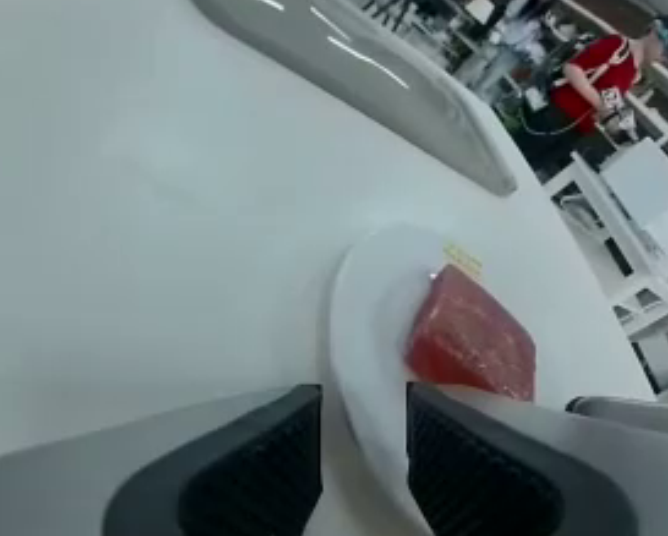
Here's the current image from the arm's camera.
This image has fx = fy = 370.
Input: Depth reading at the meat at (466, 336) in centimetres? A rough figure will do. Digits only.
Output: 15
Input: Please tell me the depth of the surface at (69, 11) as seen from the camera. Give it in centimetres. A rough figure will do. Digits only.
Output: 13
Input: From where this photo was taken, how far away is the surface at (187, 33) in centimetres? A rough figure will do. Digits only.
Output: 18
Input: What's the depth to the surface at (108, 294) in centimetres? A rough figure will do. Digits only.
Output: 10
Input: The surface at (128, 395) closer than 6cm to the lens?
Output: No.
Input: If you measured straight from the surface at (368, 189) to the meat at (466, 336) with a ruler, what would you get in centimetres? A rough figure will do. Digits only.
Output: 10
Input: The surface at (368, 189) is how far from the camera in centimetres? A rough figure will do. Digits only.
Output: 20
